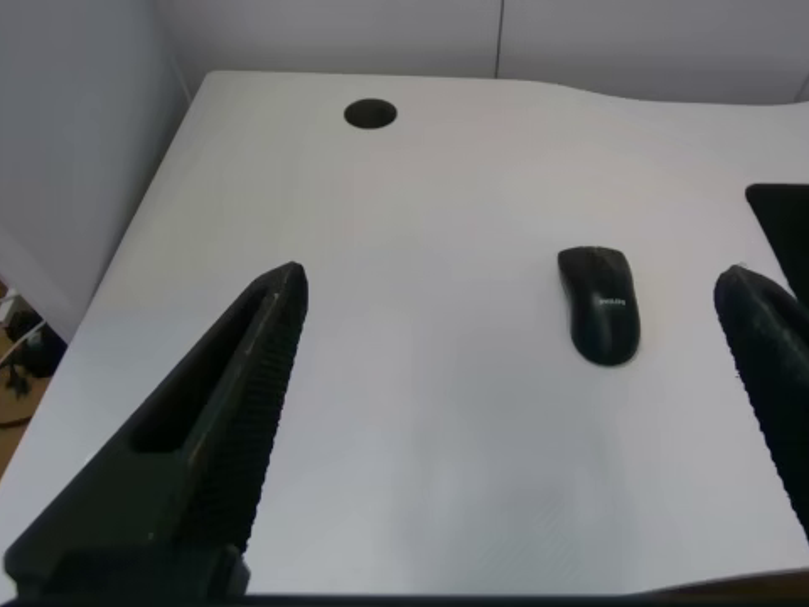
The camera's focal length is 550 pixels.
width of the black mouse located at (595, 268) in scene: 4.9 cm.
